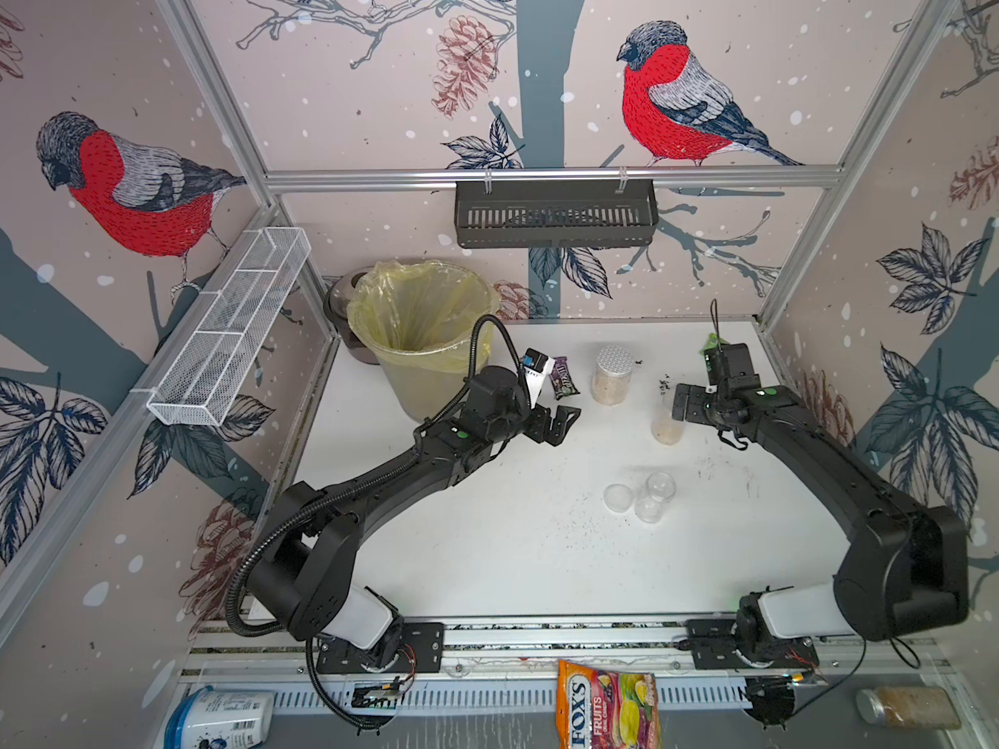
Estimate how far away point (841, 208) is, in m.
0.982
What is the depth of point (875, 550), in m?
0.421
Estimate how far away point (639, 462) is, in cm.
97.4
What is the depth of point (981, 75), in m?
0.651
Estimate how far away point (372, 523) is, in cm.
48.4
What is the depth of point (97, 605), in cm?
59.9
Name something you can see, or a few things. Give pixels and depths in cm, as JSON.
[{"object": "Fox's candy bag", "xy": [594, 709], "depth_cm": 66.9}, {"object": "white blue-lid container", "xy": [208, 718], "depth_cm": 63.8}, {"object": "black hanging basket", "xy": [506, 217], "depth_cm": 108.4}, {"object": "grain-filled jar", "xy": [912, 708], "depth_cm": 65.6}, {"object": "grey metal bowl", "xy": [336, 301], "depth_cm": 105.3}, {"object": "white wire shelf", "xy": [265, 263], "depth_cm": 92.1}]
